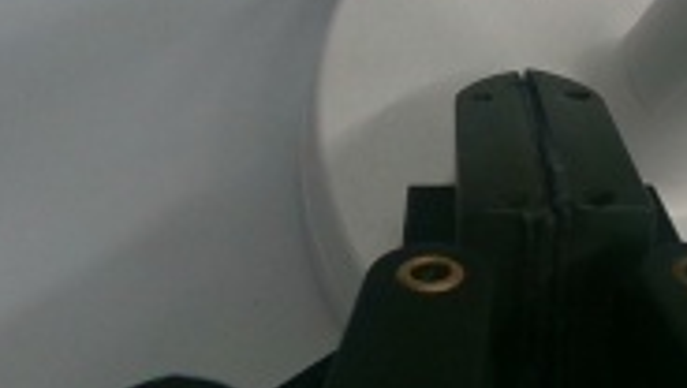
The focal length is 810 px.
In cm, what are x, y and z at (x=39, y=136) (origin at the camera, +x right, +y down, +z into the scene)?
(-4.9, -1.0, 14.0)

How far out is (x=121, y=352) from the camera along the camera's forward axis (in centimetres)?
13.1

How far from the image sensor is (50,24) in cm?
14.7

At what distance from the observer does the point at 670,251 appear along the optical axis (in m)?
0.07

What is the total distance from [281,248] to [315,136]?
0.097ft

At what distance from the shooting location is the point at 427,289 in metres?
0.07

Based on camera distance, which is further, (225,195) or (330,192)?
(225,195)

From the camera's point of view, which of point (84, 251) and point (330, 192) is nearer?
point (330, 192)

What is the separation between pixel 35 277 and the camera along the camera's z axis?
133mm

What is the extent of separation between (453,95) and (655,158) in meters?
0.03

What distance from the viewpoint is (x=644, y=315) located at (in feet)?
0.23

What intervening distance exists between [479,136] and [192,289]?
0.213ft

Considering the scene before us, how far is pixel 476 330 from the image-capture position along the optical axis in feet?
0.21

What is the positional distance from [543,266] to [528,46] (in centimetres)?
5.4

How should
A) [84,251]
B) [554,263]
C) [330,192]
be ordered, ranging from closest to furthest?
[554,263], [330,192], [84,251]

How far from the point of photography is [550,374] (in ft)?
0.26

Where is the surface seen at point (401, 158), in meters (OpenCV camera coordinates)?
(0.008, -0.005, 0.113)

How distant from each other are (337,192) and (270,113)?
39 mm

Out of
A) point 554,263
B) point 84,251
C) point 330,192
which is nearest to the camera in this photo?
point 554,263

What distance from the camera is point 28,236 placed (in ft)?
0.44

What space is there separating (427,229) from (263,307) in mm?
57

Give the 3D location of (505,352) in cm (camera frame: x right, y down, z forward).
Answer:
(1.6, 1.5, 7.9)
